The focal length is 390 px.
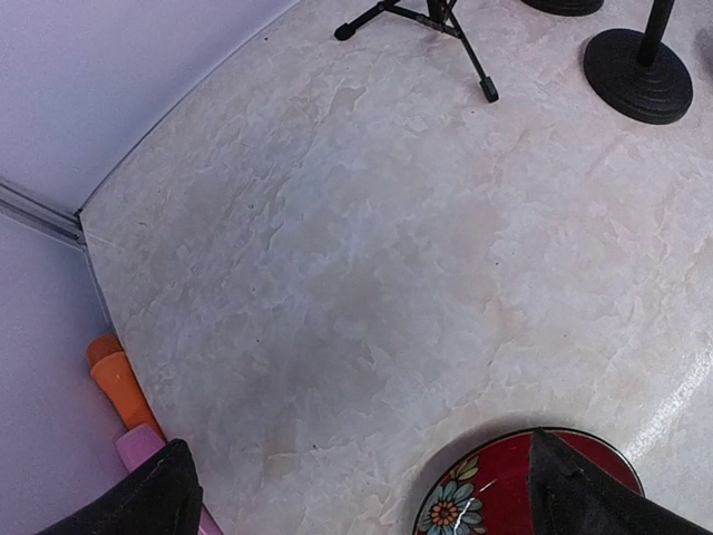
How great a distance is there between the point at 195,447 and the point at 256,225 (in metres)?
0.201

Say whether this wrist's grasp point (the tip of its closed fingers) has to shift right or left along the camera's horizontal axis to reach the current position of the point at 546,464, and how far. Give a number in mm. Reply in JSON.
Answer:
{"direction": "right", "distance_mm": 46}

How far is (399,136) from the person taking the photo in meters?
0.321

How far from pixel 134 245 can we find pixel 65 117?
7.62 inches

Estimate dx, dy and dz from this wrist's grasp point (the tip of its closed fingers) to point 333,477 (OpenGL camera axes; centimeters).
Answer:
(-1.9, -10.0, -16.3)

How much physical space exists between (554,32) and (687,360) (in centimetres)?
31.9

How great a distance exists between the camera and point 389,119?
12.95 inches

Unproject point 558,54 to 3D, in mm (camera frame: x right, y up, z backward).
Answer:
(190, 202, -301)

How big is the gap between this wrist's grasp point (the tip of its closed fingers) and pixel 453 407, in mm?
173

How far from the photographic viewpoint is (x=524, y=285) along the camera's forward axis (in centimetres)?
25.8

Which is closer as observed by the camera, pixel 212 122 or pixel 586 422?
pixel 586 422

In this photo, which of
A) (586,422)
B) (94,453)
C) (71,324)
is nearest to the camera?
(586,422)

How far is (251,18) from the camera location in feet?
1.404

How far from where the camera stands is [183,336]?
327mm

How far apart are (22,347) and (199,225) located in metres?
0.216

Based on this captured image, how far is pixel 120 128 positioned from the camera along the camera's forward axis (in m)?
0.426

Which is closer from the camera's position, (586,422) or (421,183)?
(586,422)

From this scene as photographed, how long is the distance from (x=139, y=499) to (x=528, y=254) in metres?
0.267

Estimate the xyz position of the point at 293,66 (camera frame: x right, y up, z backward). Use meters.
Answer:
(-0.070, 0.219, -0.386)

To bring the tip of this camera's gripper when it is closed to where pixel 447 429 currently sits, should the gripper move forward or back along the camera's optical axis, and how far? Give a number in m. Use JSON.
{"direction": "forward", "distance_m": 0.152}

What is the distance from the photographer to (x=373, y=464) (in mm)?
253

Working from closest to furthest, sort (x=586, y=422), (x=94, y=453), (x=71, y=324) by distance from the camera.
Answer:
(x=586, y=422)
(x=94, y=453)
(x=71, y=324)

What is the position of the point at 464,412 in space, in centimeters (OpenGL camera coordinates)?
(7.1, -9.7, -24.6)

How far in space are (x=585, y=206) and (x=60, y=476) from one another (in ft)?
1.494

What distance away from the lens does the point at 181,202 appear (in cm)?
37.4

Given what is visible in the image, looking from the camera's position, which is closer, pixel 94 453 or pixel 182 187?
pixel 94 453

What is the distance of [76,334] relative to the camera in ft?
1.151
